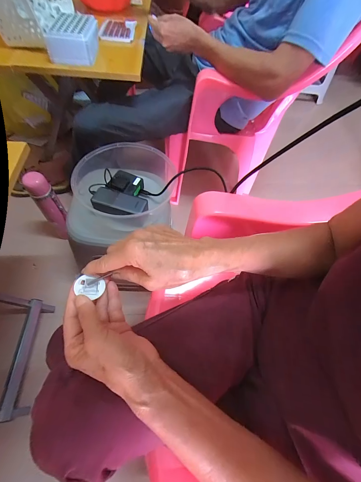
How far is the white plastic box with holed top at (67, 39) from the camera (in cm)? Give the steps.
Endpoints: (44, 39), (98, 39)
True size ≈ 12.9 cm
Size in the image = 98 - 44 = 54 px
Focal length ≈ 220 px
Depth = focal length · true size / size in the image = 220 · 12.9 / 54 = 52.6 cm
